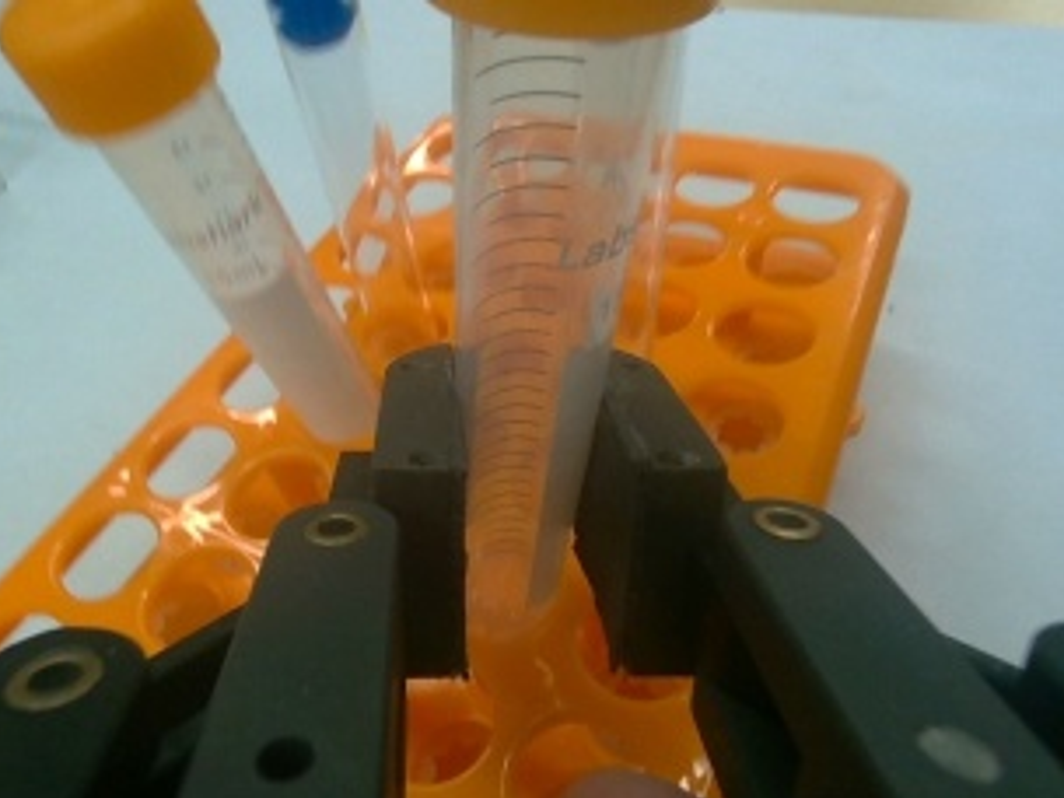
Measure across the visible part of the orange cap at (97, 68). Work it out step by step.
Real size ≈ 2.0 cm
Endpoints: (15, 68), (211, 68)
Apparent size = 211 - 15 = 196 px
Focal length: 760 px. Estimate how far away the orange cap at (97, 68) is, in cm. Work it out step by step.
Depth = focal length × real size / apparent size = 760 × 2.0 / 196 = 7.8 cm
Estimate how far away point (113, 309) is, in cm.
26.4
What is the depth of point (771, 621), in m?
0.063
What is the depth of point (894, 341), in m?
0.200
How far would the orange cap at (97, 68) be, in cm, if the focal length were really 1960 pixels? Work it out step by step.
Depth = focal length × real size / apparent size = 1960 × 2.0 / 196 = 20.0 cm
